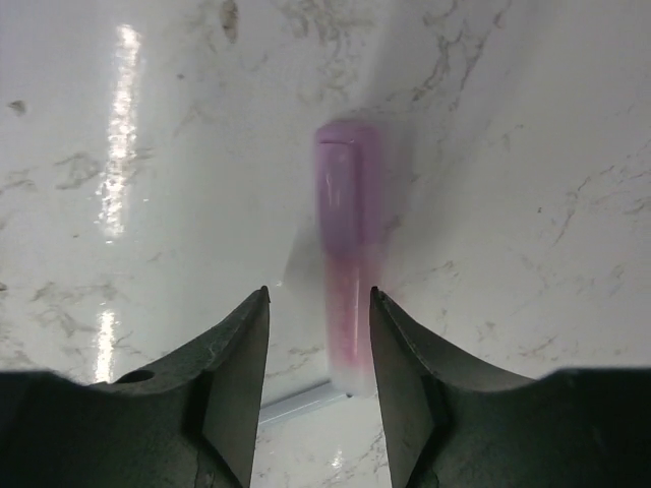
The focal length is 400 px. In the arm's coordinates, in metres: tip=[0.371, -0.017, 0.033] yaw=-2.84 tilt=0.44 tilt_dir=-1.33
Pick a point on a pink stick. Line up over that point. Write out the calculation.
Pink stick: at (346, 234)
Where the gripper would land: (317, 273)
Offset right in the image ≈ 0.012 m
Offset up in the image ≈ 0.018 m
Image right, in the arm's axes = (cos(yaw), sin(yaw)) = (cos(-2.84), sin(-2.84)) = (-0.955, -0.297)
Image up, in the arm's axes = (-sin(yaw), cos(yaw)) = (0.297, -0.955)
Move = offset right × image right + offset up × image up = 0.012 × (-0.955, -0.297) + 0.018 × (0.297, -0.955) = (-0.006, -0.021) m
Goal = tip + move = (0.371, -0.017) + (-0.006, -0.021) = (0.365, -0.038) m
Distance to move = √((-0.006)² + (-0.021)²) = 0.022 m
Lined up already (within 0.02 m)? 0.022 ≥ 0.02, so no
